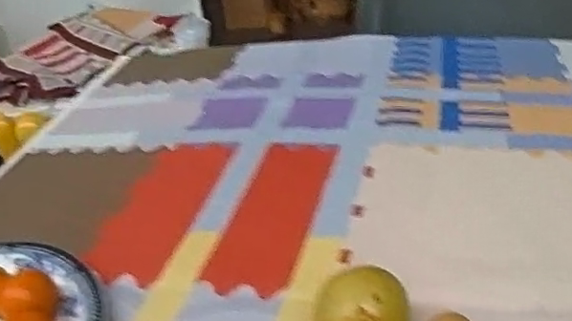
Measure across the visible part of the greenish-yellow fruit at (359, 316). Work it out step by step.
Physical span ≈ 4.6 cm
Endpoints: (314, 316), (408, 316)
Span in the image = 408 - 314 = 94 px
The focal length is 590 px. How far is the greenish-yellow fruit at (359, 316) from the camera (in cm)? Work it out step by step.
Distance from the camera = focal length · physical span / span in the image = 590 · 4.6 / 94 = 28.9 cm
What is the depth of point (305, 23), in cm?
138.1
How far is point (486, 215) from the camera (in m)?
0.377
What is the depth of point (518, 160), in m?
0.425
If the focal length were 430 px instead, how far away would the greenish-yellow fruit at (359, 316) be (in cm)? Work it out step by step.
Distance from the camera = focal length · physical span / span in the image = 430 · 4.6 / 94 = 21.0 cm
